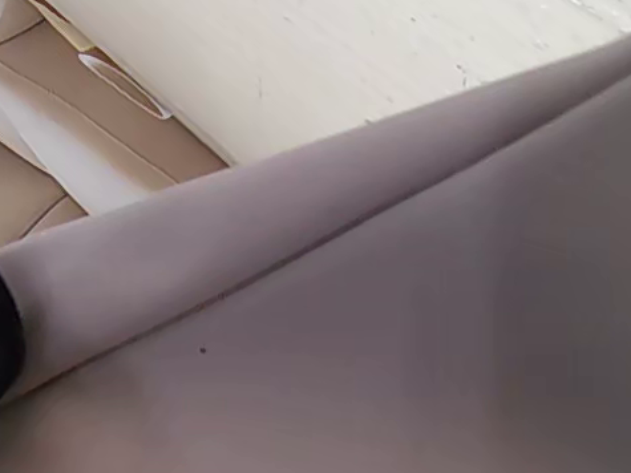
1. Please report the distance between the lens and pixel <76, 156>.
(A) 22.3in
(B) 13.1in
(A)
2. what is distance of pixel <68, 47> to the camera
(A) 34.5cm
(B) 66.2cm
(B)
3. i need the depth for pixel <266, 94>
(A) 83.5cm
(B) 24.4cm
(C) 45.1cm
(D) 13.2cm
(C)
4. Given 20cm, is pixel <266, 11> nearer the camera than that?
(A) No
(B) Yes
(A)
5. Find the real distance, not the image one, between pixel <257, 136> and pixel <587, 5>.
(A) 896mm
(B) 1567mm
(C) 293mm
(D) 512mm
(C)
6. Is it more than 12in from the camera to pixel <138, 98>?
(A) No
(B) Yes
(B)
